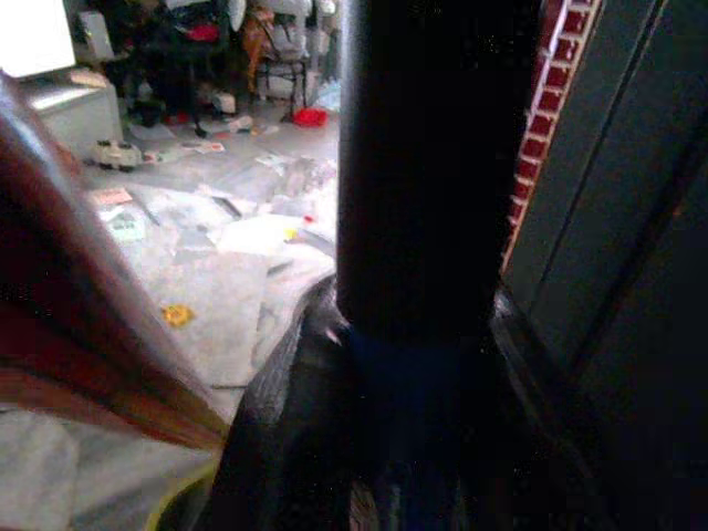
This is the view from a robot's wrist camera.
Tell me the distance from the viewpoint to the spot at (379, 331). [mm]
Somewhere near 62 mm.

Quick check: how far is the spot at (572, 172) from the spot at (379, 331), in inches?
Approximately 14.3 in.

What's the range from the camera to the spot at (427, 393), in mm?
Close to 65 mm.

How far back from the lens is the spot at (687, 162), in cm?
The depth is 33.7 cm.

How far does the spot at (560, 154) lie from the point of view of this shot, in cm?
It's roughly 37.1 cm from the lens.

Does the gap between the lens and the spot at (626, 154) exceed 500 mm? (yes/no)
no

